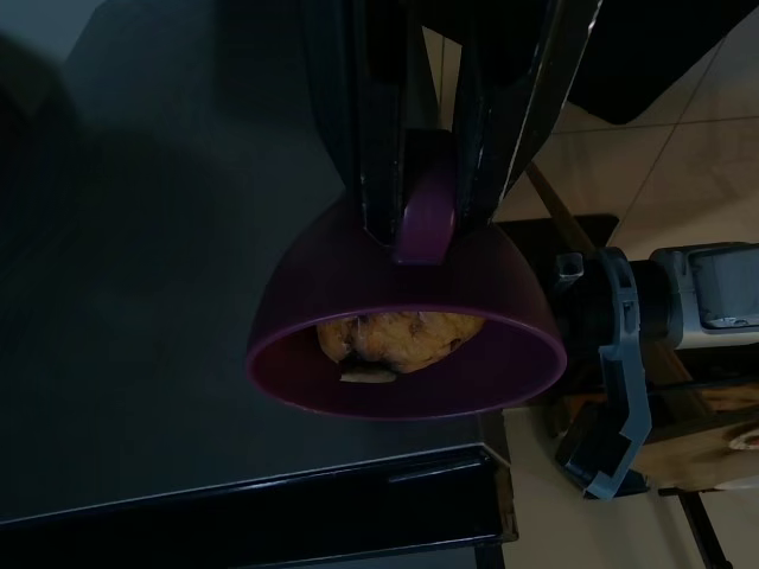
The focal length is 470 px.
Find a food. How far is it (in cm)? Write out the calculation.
Pixel: (377, 346)
Opposite edges: (324, 351), (462, 343)
Span in pixels = √((462 - 324)² + (351 - 343)²) = 138 px
True span ≈ 4.7 cm
Depth = focal length × true span / span in pixels = 470 × 4.7 / 138 = 16.0 cm
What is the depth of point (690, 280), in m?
0.28
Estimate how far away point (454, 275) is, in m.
0.09
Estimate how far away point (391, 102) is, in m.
0.07
